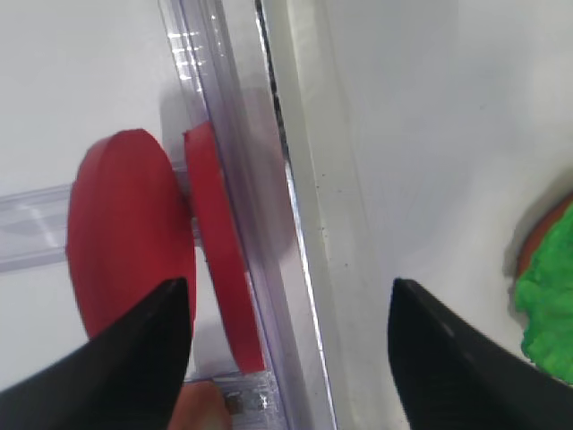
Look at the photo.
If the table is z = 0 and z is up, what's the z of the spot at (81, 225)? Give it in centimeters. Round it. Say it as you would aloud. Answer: eight centimetres
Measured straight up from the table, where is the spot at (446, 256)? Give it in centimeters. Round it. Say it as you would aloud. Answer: zero centimetres
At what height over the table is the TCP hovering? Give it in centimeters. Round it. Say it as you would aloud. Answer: seven centimetres
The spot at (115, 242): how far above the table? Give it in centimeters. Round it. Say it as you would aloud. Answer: seven centimetres
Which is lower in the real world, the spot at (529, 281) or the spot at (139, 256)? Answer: the spot at (529, 281)
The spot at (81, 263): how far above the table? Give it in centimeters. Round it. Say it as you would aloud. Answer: eight centimetres
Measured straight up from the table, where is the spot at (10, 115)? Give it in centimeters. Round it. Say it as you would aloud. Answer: zero centimetres
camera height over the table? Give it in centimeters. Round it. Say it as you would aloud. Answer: seventeen centimetres
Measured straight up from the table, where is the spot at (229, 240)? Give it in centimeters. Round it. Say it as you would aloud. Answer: eight centimetres
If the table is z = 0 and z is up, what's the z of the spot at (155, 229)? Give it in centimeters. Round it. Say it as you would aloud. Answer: five centimetres
